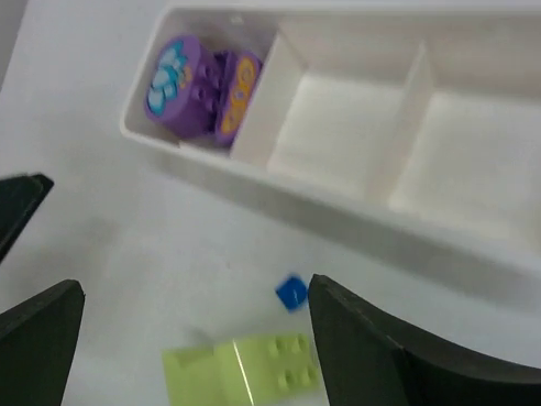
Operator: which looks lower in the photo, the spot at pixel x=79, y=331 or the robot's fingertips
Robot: The spot at pixel x=79, y=331
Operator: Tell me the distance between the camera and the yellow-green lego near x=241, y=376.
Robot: About 0.208 m
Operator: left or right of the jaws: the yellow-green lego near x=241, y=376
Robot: Right
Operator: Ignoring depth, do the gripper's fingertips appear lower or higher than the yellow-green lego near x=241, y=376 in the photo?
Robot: Higher
